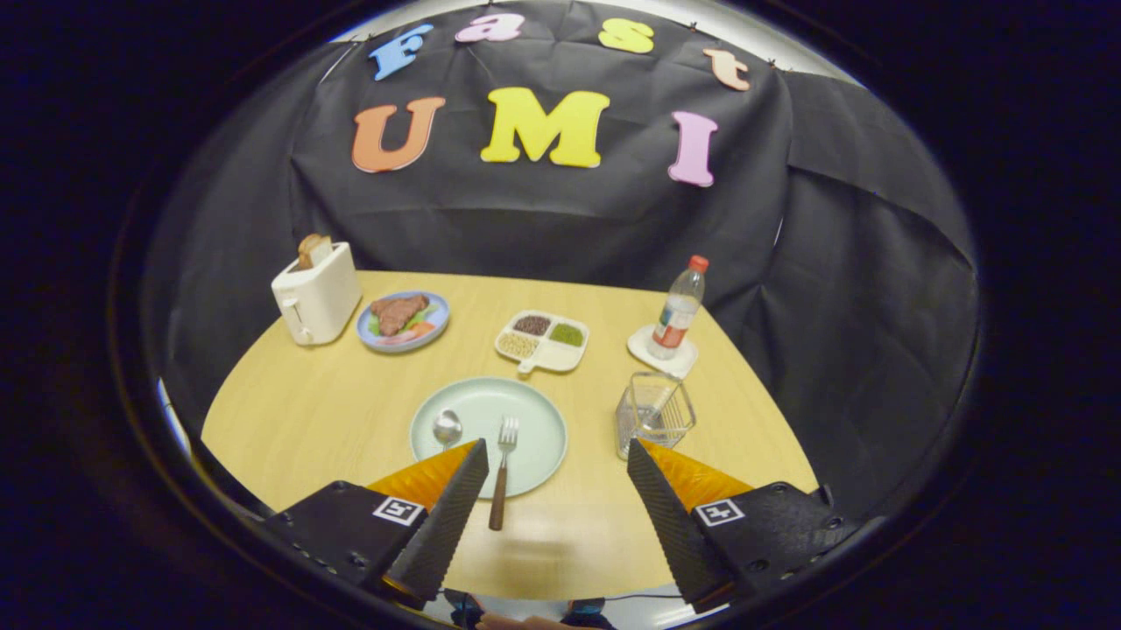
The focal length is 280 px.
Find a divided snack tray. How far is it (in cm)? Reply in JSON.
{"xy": [543, 341], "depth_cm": 52.2}
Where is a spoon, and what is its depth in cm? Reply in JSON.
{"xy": [447, 428], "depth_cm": 32.1}
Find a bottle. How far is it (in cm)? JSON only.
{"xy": [680, 308], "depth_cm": 46.0}
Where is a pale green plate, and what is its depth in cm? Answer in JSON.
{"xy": [539, 420], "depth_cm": 36.8}
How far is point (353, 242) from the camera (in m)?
0.694
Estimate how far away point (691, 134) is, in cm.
62.2
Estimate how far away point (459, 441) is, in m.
0.316
